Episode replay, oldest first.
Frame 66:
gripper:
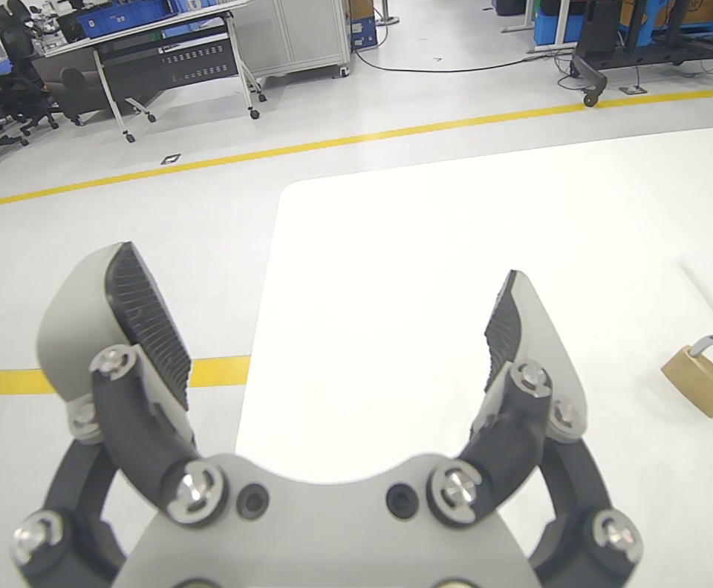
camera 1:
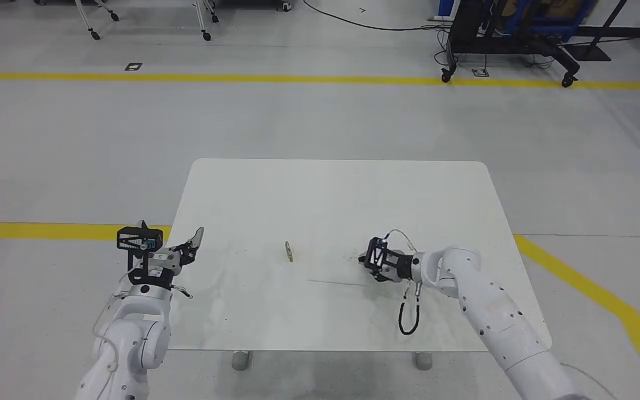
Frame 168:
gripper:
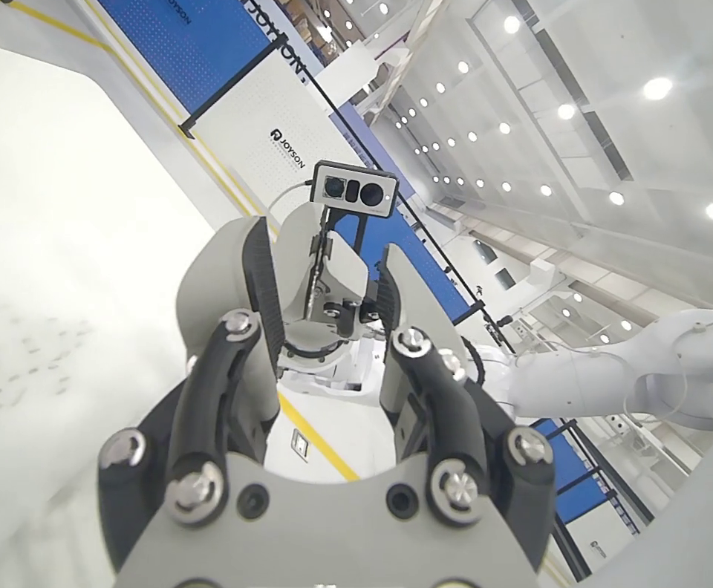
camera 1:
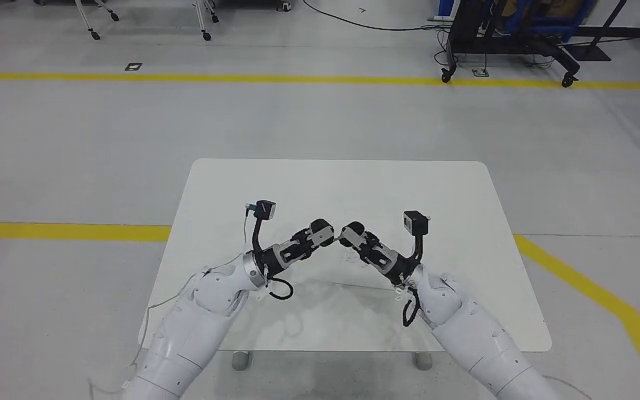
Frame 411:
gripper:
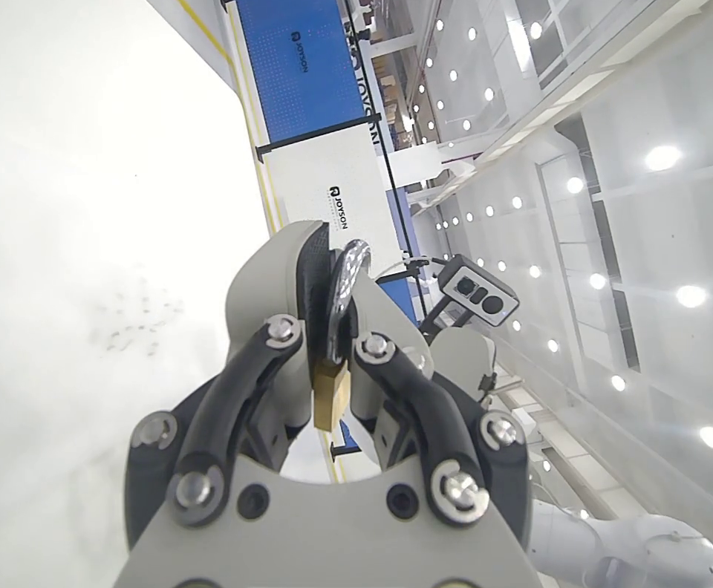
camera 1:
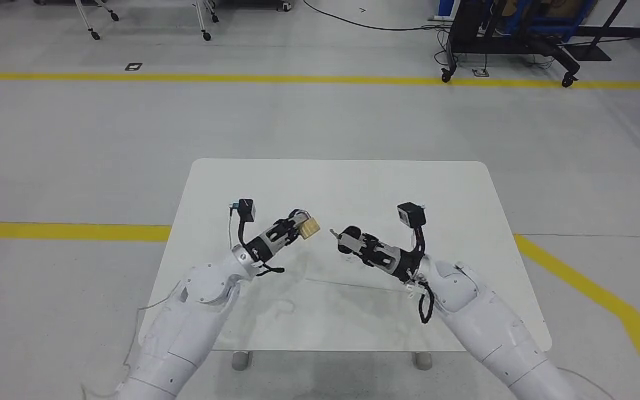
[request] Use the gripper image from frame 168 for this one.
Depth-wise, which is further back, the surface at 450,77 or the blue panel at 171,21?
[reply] surface at 450,77
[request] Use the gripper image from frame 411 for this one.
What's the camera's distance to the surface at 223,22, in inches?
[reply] 109.5
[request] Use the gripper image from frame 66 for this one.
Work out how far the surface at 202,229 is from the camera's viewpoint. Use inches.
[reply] 65.3
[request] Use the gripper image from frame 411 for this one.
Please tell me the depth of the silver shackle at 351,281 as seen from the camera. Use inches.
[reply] 4.6
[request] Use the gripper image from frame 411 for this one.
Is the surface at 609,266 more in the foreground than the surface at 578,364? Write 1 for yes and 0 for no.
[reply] 1
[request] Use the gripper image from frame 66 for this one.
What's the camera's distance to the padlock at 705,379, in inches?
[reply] 9.9
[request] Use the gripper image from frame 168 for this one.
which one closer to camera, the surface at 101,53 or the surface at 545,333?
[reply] surface at 101,53
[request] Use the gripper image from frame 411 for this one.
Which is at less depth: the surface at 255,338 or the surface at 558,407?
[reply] surface at 255,338
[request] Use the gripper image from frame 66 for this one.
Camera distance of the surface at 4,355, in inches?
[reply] 52.0
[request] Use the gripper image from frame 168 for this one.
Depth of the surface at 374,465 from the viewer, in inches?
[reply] 94.8
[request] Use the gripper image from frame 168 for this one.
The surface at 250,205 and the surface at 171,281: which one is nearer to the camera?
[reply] surface at 171,281
